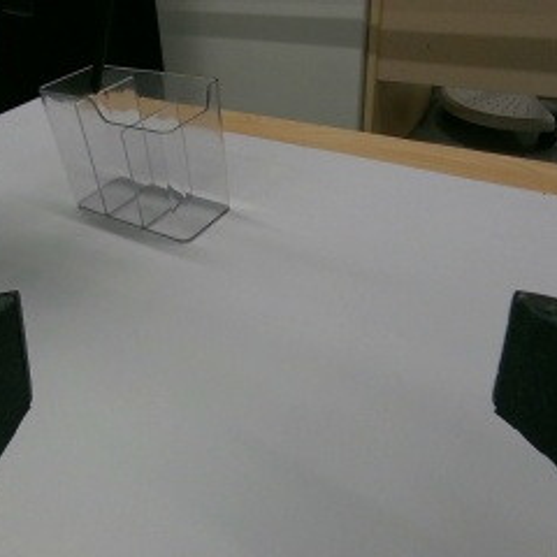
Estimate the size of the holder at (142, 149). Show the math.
True size ≈ 12.4 cm
Edges: (127, 68), (143, 227)
Apparent size = sqrt((143 - 127)^2 + (227 - 68)^2) = 160 px
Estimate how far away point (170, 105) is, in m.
0.367
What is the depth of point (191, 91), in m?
0.351
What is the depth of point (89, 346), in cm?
29.5
